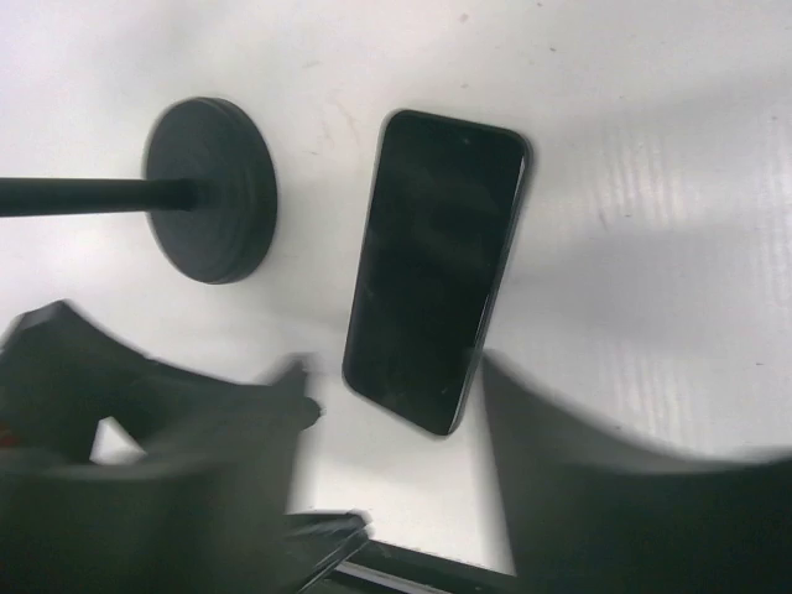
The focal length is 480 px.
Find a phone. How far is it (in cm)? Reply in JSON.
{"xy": [447, 197], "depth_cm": 20.7}
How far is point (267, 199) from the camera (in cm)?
26.6
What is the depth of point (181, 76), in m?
0.30
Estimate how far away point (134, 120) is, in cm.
33.2
